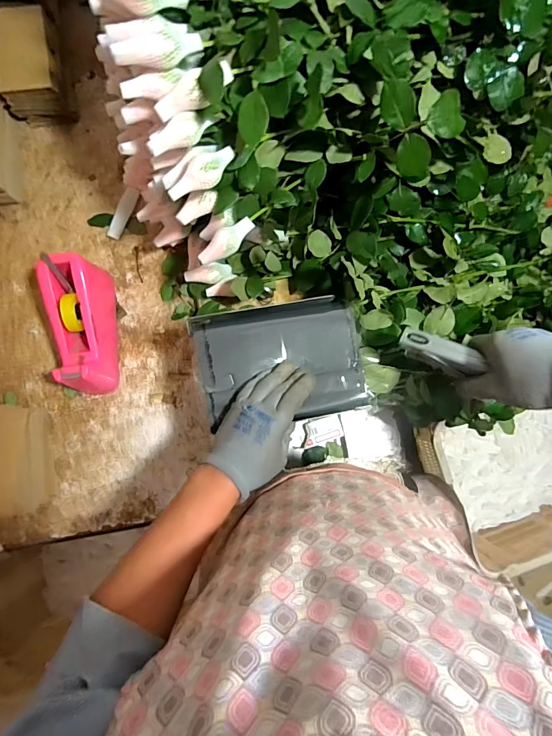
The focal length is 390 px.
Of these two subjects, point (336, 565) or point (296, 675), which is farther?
point (336, 565)

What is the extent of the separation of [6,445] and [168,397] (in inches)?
8.88

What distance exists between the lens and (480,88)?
0.449 metres

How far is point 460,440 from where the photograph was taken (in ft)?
4.291

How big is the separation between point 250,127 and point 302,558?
403mm

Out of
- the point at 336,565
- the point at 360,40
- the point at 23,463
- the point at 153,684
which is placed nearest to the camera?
the point at 153,684

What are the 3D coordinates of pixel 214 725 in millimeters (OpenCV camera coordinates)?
(-30, 173, 190)

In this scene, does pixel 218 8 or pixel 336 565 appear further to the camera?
pixel 218 8

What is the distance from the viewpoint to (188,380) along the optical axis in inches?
25.35

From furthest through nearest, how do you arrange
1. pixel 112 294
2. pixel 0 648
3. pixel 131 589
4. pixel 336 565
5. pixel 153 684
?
1. pixel 0 648
2. pixel 112 294
3. pixel 131 589
4. pixel 336 565
5. pixel 153 684

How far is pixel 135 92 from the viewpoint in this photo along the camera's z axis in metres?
0.389

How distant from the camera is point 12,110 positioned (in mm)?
626

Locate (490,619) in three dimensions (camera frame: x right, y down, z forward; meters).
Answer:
(0.124, 0.145, 0.224)

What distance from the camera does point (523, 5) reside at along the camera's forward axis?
40.0 centimetres

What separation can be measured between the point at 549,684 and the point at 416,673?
0.201 ft

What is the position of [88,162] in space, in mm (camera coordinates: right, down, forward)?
(-323, -355, 664)

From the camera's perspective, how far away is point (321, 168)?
45.1cm

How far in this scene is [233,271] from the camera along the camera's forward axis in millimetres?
620

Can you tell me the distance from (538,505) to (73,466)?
1429 millimetres

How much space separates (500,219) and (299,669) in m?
0.712

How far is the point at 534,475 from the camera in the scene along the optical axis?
1310 millimetres

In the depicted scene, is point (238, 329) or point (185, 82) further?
point (238, 329)

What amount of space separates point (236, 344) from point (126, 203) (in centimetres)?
34.4
